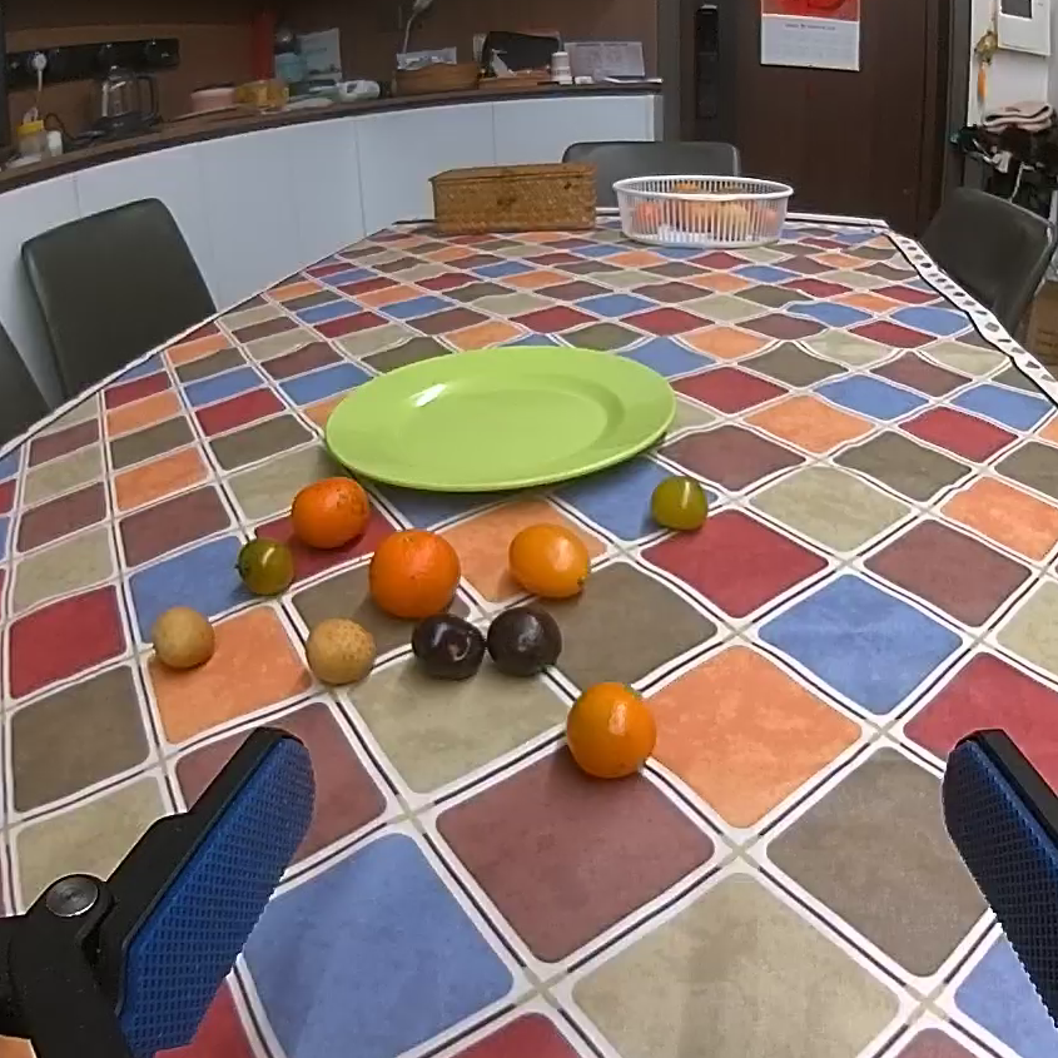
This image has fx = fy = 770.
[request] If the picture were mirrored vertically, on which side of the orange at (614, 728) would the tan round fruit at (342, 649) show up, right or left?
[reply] Left
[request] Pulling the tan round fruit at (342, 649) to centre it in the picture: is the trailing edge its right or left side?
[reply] Left
